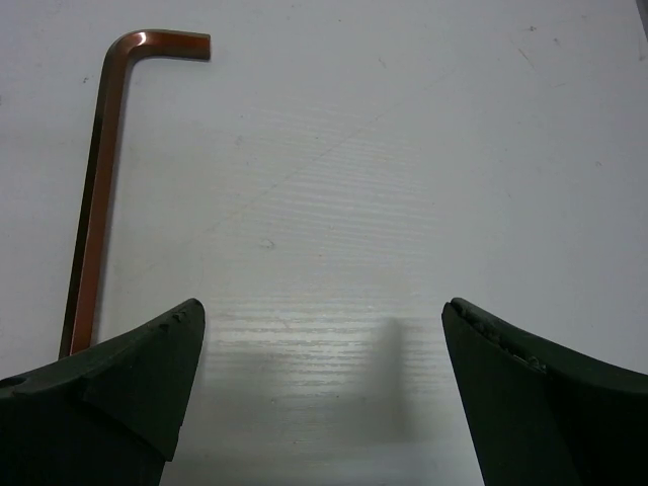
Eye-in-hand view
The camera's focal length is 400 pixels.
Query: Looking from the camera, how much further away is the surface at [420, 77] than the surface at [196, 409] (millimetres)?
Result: 72 millimeters
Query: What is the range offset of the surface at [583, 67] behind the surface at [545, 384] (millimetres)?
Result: 172 millimeters
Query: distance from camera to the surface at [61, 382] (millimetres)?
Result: 75 millimeters
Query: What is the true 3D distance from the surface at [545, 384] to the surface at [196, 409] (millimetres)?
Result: 123 millimeters
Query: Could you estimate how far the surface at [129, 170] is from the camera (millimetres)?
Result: 174 millimeters
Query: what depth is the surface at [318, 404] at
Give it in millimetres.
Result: 160 millimeters
